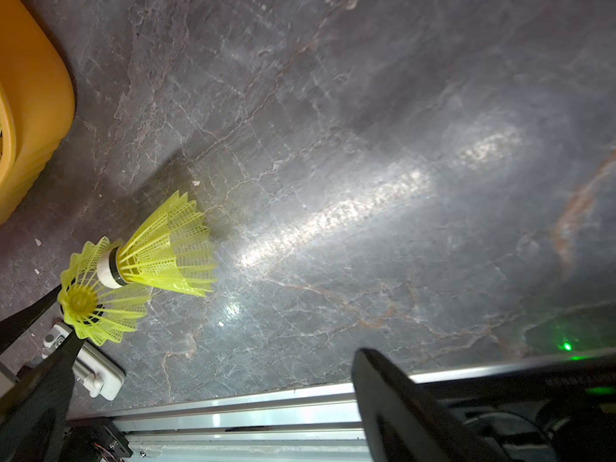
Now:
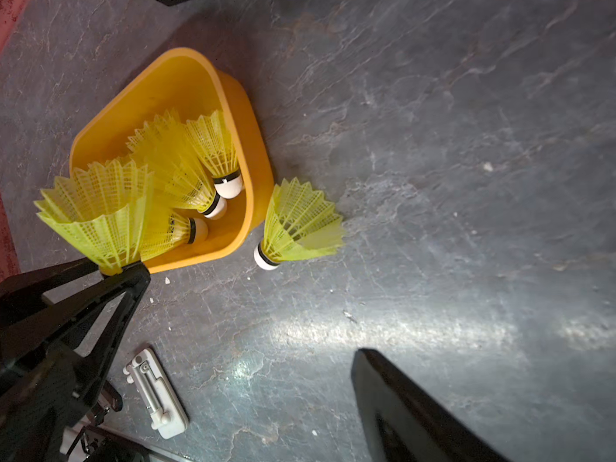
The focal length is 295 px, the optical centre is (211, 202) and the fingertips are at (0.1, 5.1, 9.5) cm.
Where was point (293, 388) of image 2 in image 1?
[187, 291]
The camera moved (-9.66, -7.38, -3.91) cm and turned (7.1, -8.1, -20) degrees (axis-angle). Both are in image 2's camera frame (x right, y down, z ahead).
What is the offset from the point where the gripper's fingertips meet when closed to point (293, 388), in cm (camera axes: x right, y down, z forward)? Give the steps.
Match in image 1: (187, 291)
Lens distortion: small
With the camera's turn undone = (187, 291) rotated by (-7.1, 8.1, 20) degrees = (191, 324)
Disparity in x = 191 − 293 = -102 px
Pixels from centre = 191 − 211 = -20 px
Depth = (focal length × move right − pixels from centre × move ahead) / disparity = (295 × (-9.66) − (-20) × (-3.91)) / (-102) = (-2849.7 − 78.2) / (-102) = -2927.9 / (-102) = 28.7 cm
Right of the camera ≈ 8.1 cm
Down from the camera ≈ 17.0 cm
From the fingertips = (right, down, depth) − fingertips = (8.1, 17.0, 28.7) − (0.1, 5.1, 9.5) = (8.0, 11.9, 19.2) cm
Would the fingertips close on that exact spot? no
